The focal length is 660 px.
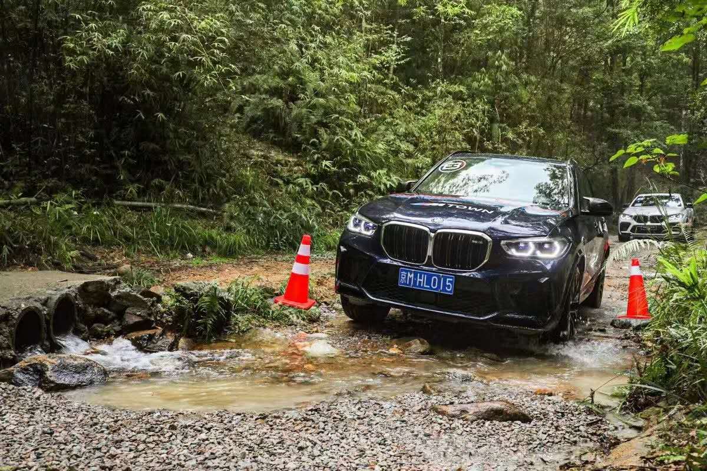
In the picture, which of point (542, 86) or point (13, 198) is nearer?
point (13, 198)

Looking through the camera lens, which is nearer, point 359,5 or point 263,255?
point 263,255

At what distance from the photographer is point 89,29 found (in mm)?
9938

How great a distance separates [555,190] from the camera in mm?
6434

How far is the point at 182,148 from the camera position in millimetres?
11492

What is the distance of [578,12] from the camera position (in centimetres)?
2498

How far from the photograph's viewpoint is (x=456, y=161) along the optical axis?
716 centimetres

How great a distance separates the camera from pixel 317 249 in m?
11.5

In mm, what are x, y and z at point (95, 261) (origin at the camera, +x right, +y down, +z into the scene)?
(-3327, 338, 8438)

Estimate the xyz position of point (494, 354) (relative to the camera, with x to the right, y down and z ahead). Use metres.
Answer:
(1.20, 1.01, 5.60)

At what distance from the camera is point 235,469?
9.57 ft

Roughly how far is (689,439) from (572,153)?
26.4m

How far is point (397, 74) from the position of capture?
69.1ft

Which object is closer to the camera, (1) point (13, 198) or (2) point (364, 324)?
(2) point (364, 324)

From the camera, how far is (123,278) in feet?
23.4

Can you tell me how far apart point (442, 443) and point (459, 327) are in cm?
325

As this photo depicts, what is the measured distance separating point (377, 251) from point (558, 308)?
1556mm

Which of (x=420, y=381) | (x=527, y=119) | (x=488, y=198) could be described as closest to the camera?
(x=420, y=381)

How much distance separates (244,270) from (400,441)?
599cm

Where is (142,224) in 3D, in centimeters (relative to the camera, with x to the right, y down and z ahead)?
(-318, -16, 988)

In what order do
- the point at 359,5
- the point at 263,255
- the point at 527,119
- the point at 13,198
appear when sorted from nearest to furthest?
the point at 13,198 → the point at 263,255 → the point at 359,5 → the point at 527,119

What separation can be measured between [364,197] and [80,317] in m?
9.30

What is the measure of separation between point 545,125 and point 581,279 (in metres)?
20.5
